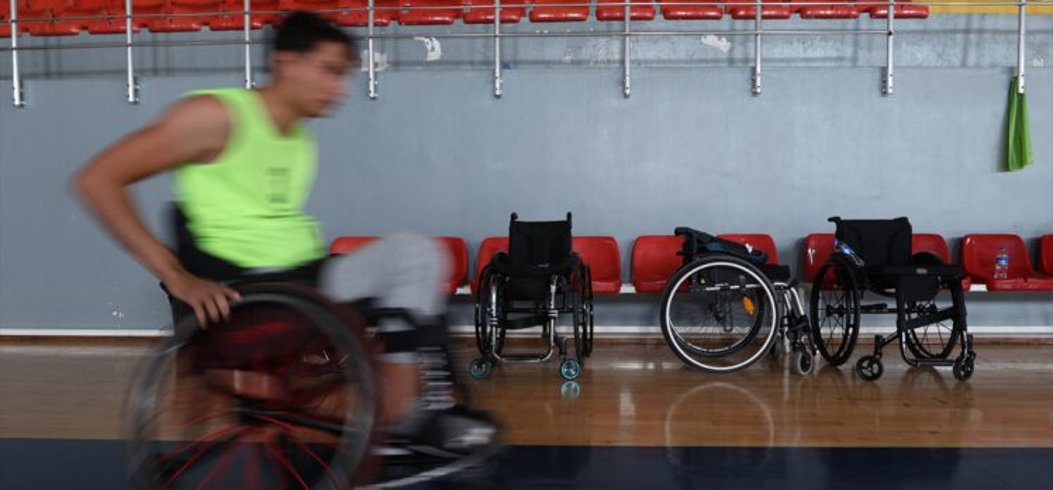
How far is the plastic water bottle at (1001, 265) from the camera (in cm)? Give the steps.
Endpoints: (1003, 247), (1000, 279)
Actual size ≈ 16.1 cm
Size in the image = √((1003 - 1000)² + (279 - 247)²) = 32 px
Focal length ≈ 890 px
Distance = focal length × actual size / size in the image = 890 × 16.1 / 32 = 447.8 cm
